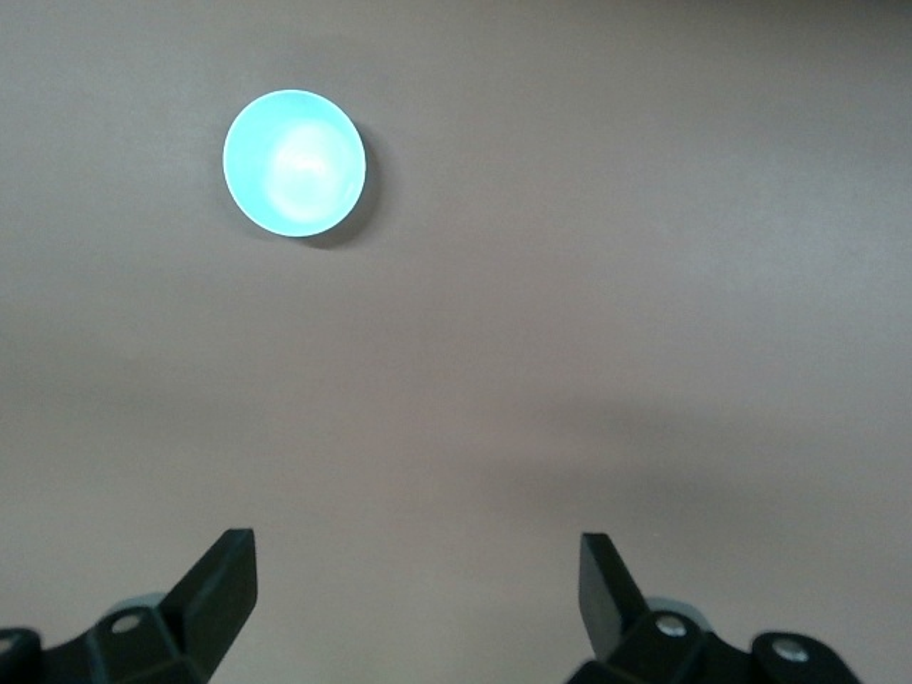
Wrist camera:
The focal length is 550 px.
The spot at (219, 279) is 0 cm above the table.
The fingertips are 38 cm off the table.
